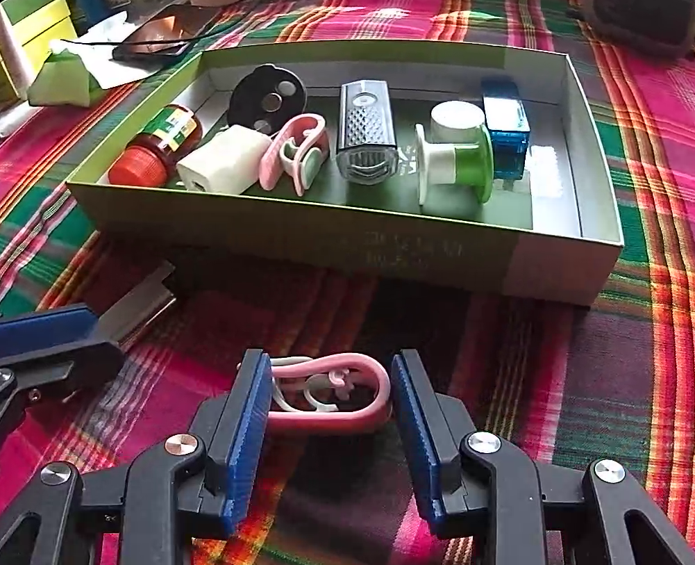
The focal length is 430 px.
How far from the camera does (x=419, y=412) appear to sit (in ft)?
0.304

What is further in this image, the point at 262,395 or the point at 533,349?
the point at 533,349

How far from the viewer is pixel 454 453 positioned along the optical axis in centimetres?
7.7

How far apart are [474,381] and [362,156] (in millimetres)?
104

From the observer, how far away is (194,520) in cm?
6.5

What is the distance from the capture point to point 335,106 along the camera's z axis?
0.239 meters

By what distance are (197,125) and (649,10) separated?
1.236ft

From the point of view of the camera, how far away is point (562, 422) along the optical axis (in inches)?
4.73

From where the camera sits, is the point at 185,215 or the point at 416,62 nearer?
the point at 185,215

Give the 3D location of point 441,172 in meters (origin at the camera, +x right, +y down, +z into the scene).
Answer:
(0.037, -0.043, 0.163)

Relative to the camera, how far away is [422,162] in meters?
0.157

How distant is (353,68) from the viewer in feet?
0.777

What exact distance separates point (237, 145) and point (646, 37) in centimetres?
35.9

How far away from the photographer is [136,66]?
0.323 m

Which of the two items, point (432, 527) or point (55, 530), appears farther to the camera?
point (432, 527)

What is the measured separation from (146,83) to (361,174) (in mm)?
259

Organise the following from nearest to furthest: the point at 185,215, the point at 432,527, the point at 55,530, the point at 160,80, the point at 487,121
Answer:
1. the point at 55,530
2. the point at 432,527
3. the point at 185,215
4. the point at 487,121
5. the point at 160,80

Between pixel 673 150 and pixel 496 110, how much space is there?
4.73 inches

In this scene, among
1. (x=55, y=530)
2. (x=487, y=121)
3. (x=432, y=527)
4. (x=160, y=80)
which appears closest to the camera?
(x=55, y=530)

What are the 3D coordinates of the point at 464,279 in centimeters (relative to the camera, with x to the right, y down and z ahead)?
(4.2, -0.1, 14.8)

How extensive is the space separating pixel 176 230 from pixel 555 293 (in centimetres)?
15.5

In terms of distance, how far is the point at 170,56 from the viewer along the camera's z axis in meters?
0.326

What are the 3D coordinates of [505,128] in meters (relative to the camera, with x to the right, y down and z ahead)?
(0.076, -0.072, 0.184)
